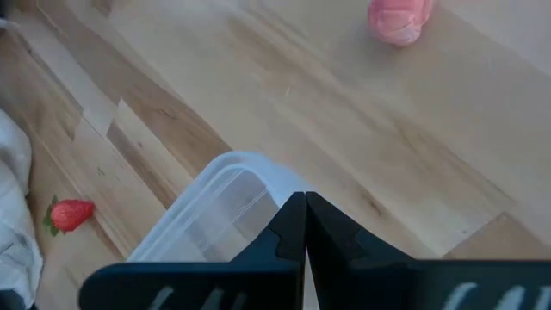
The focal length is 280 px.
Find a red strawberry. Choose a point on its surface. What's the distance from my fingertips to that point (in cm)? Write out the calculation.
Where the fingertips would meet: pixel (306, 204), depth ≈ 10.9 cm
Red strawberry: pixel (71, 211), depth ≈ 26.3 cm
Forward = object depth - fingertip depth = 26.3 - 10.9 = 15.4 cm
Right of the fingertips ≈ -20.9 cm
Down from the fingertips ≈ 3.3 cm
Total distance = √(forward² + right² + down²) = √(15.4² + (-20.9)² + 3.3²) = 26.2 cm
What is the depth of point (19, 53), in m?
0.294
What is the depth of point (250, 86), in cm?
17.6
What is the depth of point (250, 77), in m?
0.175
